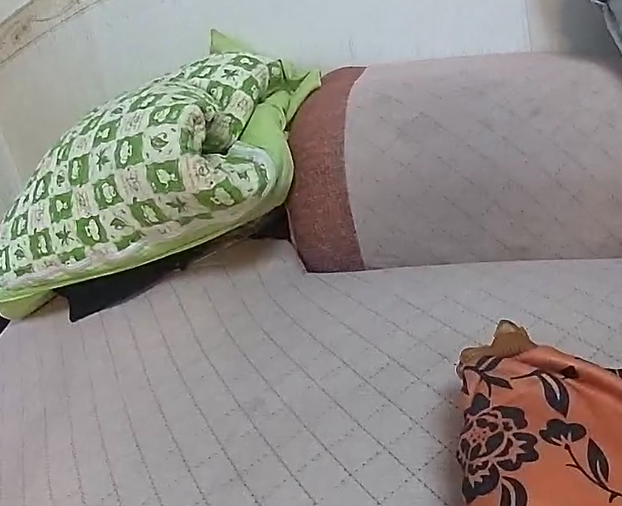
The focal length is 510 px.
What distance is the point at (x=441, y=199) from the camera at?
About 592 mm

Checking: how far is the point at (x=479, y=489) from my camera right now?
About 241 mm

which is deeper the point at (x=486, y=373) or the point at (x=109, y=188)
The point at (x=109, y=188)

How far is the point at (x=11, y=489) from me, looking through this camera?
About 424 mm

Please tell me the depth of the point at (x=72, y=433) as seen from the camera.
About 474 mm

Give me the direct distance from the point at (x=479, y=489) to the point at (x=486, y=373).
About 81 mm

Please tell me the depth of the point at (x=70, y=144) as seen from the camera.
About 629 mm

